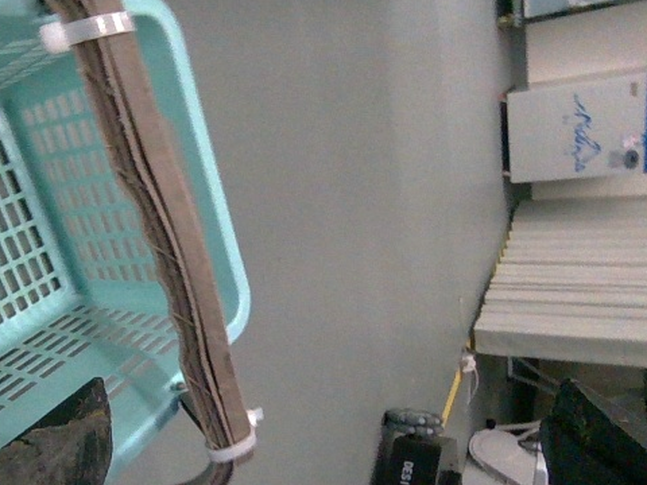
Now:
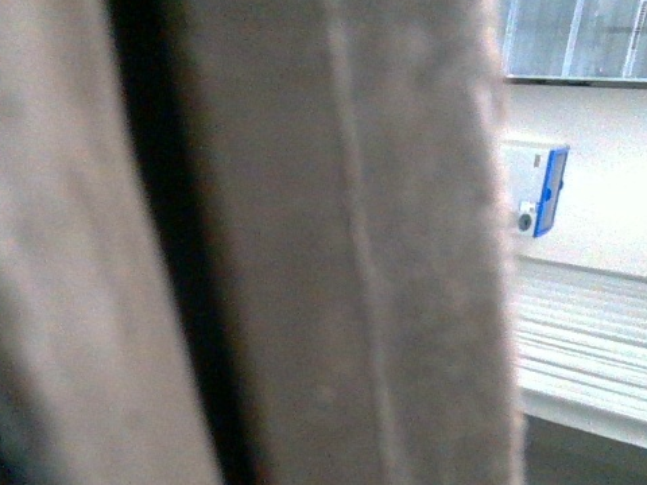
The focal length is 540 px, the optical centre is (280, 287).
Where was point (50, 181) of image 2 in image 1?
out of view
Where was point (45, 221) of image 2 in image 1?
out of view
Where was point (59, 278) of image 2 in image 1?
out of view
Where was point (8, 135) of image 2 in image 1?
out of view
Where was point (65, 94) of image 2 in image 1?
out of view
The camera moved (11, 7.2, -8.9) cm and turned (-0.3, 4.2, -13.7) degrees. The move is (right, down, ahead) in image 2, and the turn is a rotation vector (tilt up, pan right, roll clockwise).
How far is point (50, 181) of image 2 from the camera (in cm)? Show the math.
Same point in image 1: out of view, so can't triangulate
Depth by eye: about 5.7 cm
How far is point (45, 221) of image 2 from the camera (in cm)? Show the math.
Same point in image 1: out of view, so can't triangulate
Depth by eye: about 5.7 cm
